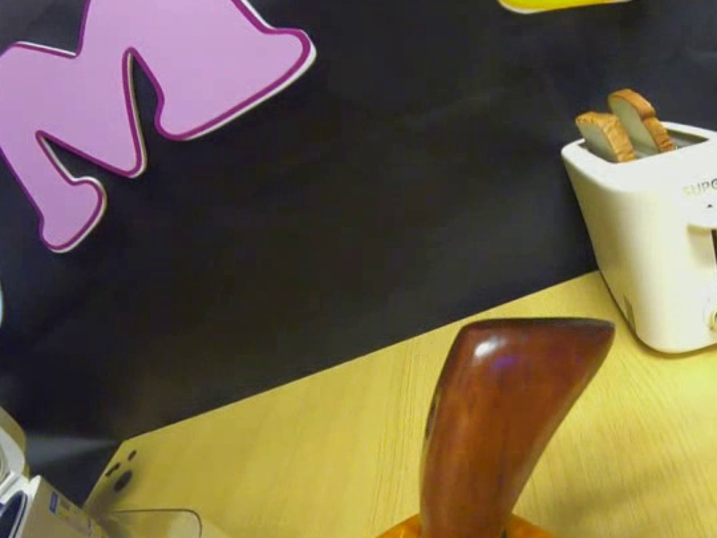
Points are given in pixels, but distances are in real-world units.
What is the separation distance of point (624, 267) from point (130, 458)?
0.833 meters

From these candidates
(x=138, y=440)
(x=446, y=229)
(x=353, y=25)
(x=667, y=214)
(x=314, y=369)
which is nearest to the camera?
(x=667, y=214)

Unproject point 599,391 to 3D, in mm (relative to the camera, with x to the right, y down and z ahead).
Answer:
(181, 102, 272)

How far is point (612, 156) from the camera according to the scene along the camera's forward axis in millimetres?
271

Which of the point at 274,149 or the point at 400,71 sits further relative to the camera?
the point at 274,149

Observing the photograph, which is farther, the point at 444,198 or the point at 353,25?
the point at 444,198

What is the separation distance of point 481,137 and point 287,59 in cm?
18.9

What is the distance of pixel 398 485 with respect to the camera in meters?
0.295

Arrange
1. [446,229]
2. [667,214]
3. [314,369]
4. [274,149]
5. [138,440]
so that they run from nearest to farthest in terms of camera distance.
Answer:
[667,214] → [274,149] → [446,229] → [314,369] → [138,440]

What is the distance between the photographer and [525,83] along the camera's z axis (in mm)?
329

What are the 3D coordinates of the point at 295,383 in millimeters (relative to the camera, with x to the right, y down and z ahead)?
(-89, 169, 550)

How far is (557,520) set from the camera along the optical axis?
0.193m

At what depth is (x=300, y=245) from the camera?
0.432m

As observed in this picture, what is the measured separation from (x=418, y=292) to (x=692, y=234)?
29.9 centimetres

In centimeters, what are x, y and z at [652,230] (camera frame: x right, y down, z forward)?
(17.7, -3.4, 21.7)

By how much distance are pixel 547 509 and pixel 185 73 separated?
466 mm

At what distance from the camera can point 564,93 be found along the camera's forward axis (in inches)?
13.05

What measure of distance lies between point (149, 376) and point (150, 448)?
0.195 m

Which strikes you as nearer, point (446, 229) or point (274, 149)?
point (274, 149)

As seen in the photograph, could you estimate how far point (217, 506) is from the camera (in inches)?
15.43

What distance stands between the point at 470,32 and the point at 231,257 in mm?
333

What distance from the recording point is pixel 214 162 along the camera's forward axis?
0.374 m

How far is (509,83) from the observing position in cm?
33.0
